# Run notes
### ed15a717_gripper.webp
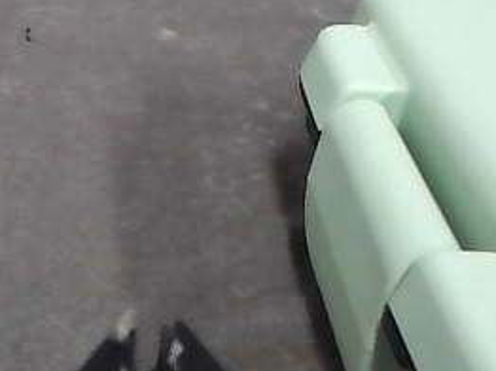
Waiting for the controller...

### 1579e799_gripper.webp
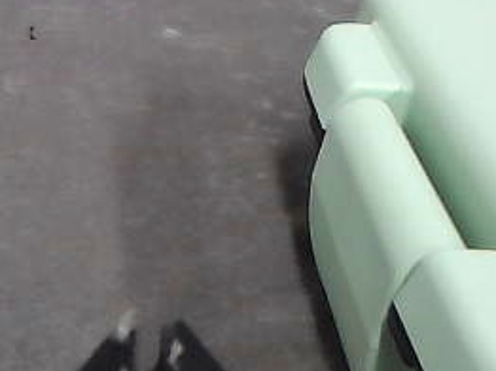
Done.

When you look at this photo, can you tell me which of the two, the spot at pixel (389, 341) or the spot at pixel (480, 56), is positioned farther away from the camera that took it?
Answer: The spot at pixel (480, 56).
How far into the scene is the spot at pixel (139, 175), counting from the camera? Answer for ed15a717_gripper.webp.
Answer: 35.4 cm.
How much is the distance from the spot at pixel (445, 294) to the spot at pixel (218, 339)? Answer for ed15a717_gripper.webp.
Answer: 10.1 cm.
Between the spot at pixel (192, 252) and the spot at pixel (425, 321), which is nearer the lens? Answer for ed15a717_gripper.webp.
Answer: The spot at pixel (425, 321).
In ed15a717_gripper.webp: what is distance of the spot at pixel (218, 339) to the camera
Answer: 28.7 cm.
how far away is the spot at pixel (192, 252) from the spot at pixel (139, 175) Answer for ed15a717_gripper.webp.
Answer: 5.2 cm.
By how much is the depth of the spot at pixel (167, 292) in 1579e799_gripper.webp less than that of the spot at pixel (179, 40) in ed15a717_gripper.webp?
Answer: 16.1 cm.
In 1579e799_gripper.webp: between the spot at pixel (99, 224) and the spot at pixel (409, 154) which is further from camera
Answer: The spot at pixel (99, 224).
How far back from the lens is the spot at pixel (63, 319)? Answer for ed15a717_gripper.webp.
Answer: 28.1 cm.
